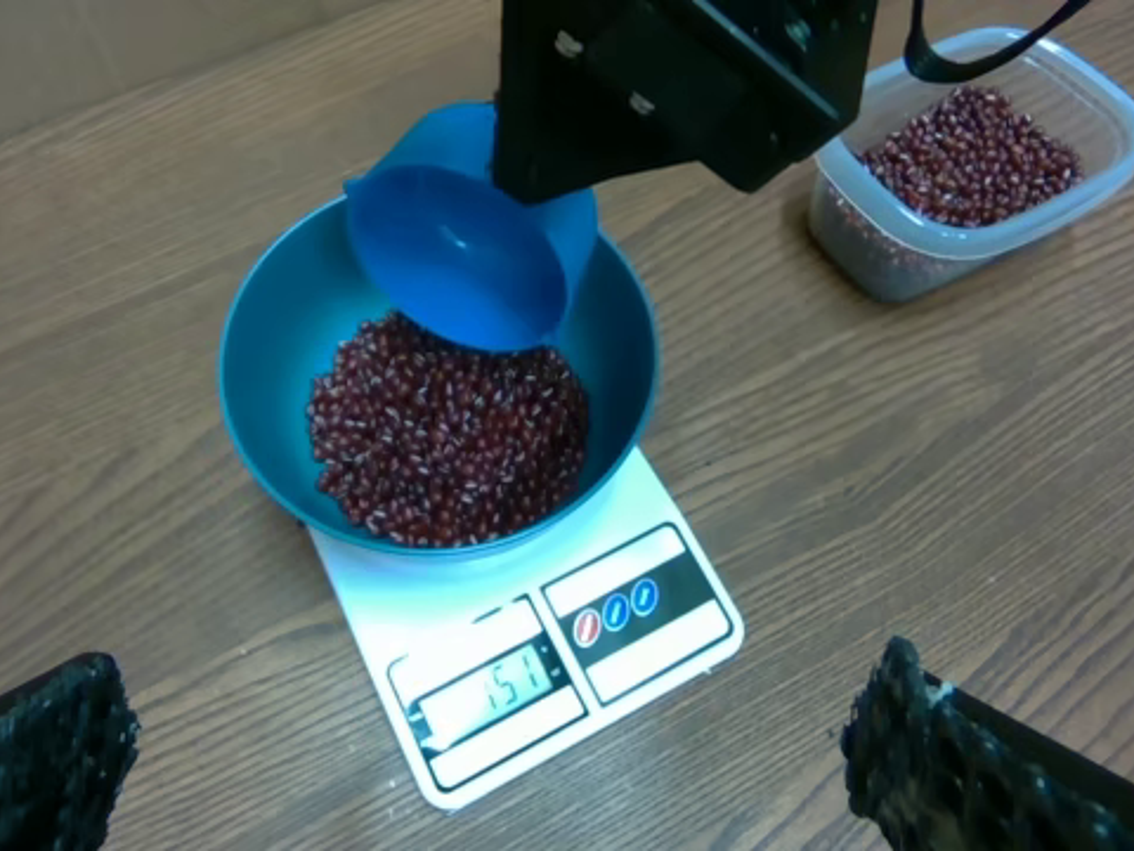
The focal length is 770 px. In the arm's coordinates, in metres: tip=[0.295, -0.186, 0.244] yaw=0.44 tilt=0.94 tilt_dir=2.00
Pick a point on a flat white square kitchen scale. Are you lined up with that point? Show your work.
Flat white square kitchen scale: at (561, 674)
Going straight down, the gripper lands at: (496, 791)
Offset right in the picture: about 0.027 m
Offset up in the picture: about 0.045 m
Picture right, in the arm's axes = (cos(yaw), sin(yaw)) = (cos(0.44), sin(0.44)) = (0.905, 0.426)
Picture up, in the arm's axes = (-sin(yaw), cos(yaw)) = (-0.426, 0.905)
Move = offset right * picture right + offset up * picture up = 0.027 * (0.905, 0.426) + 0.045 * (-0.426, 0.905) = (0.005, 0.052) m
Goal = tip + move = (0.295, -0.186) + (0.005, 0.052) = (0.300, -0.134) m
Distance to move = sqrt(0.005^2 + 0.052^2) = 0.052 m
Lined up (within 0.02 m)? 0.052 >= 0.02, so no
